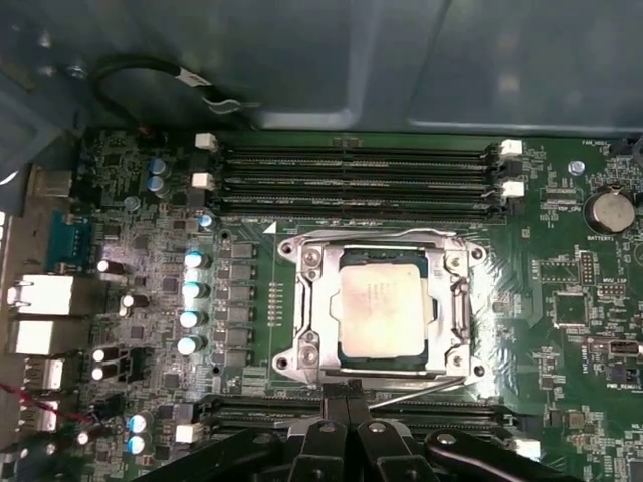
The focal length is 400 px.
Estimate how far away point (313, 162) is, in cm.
20.4
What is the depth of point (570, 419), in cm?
18.4
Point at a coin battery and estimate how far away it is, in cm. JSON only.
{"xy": [610, 210], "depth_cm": 19.3}
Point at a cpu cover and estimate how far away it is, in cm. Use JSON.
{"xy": [306, 302], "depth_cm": 19.0}
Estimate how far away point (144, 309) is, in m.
0.20
